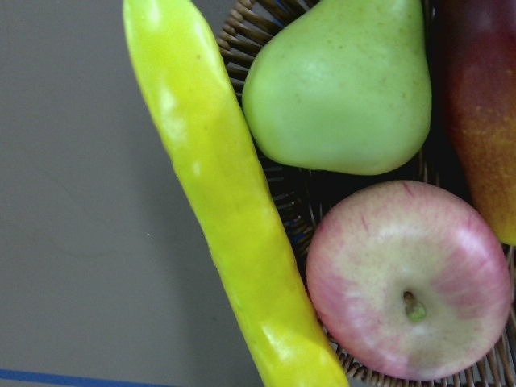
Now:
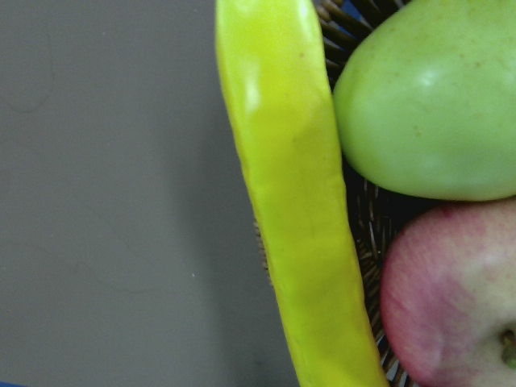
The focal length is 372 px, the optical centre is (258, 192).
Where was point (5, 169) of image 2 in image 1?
out of view
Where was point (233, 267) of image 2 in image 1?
[184, 222]
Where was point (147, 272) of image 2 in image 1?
[103, 234]
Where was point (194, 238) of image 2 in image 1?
[147, 196]
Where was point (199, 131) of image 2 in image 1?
hidden
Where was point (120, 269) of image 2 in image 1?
[76, 233]
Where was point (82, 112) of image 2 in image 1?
[36, 76]
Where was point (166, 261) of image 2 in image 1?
[121, 221]
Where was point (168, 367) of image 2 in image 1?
[126, 330]
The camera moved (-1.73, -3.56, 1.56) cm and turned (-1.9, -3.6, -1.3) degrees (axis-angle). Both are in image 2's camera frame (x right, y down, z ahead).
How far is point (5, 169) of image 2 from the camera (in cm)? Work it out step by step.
Same point in image 1: out of view, so can't triangulate
Depth by eye ~ 25.7 cm
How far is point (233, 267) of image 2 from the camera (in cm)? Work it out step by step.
Same point in image 1: (184, 222)
Lens distortion: small
Without the rotation = (184, 222) rotated by (1.9, 3.6, 1.3) degrees = (208, 208)
Parallax in y = 208 - 267 = -59 px
Pixels from centre = 208 - 192 = 16 px
Depth = (focal length * move down - pixels from centre * move ahead) / parallax = (372 * (-3.56) - 16 * 1.56) / (-59) = (-1324.32 - 24.96) / (-59) = -1349.28 / (-59) = 22.9 cm
